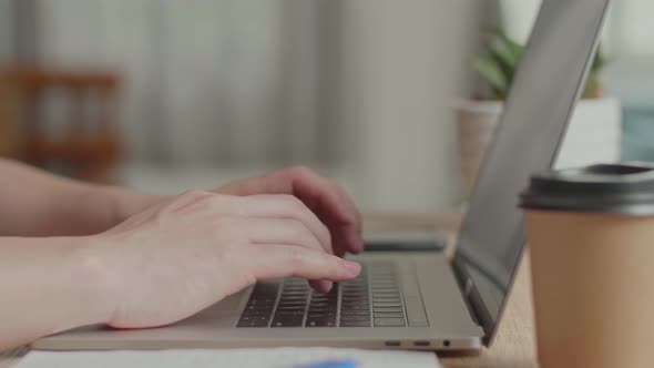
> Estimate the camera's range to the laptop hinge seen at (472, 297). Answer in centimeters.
76.8 centimeters
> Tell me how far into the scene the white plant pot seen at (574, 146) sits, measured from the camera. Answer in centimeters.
108.8 centimeters
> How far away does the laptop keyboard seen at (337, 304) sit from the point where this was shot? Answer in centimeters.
75.2 centimeters
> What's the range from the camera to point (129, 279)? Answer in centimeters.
69.3 centimeters
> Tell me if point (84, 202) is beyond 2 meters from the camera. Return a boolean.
False
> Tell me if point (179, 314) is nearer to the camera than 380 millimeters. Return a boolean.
False
